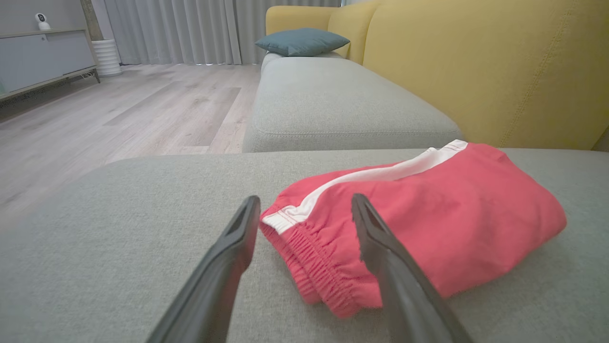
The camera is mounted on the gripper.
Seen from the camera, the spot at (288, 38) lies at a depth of 147 centimetres.
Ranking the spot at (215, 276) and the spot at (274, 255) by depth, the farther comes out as the spot at (274, 255).
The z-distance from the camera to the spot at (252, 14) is 302 centimetres.
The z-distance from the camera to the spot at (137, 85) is 223 centimetres.
